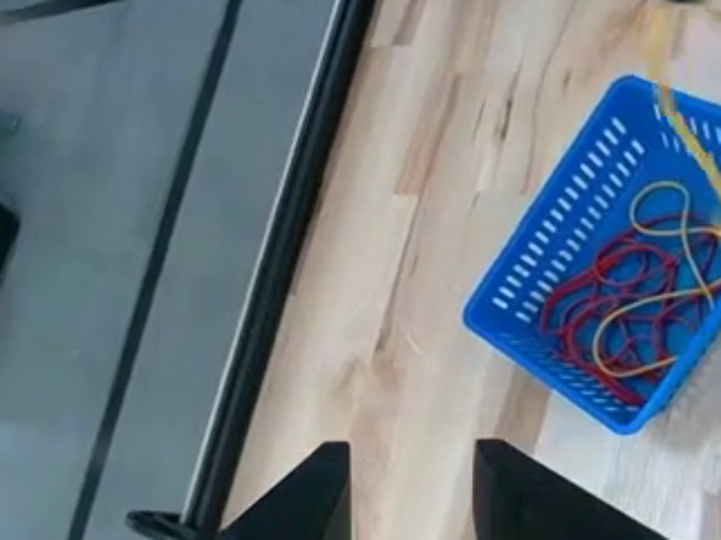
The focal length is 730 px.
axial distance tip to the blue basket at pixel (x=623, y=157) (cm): 31
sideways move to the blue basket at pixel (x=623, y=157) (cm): 14 to the right
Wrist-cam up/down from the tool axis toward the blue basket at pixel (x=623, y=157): up
